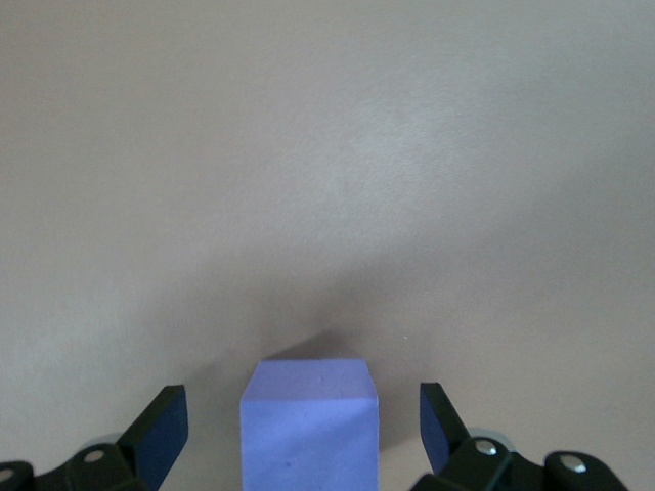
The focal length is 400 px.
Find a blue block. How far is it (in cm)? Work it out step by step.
Pixel: (310, 421)
Edge pixels: (241, 425), (378, 425)
Apparent size = 378 - 241 = 137 px
Real size ≈ 5.9 cm
Depth = focal length · real size / apparent size = 400 · 5.9 / 137 = 17.2 cm
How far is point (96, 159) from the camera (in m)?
0.219
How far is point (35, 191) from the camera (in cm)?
21.9
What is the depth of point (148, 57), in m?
0.218
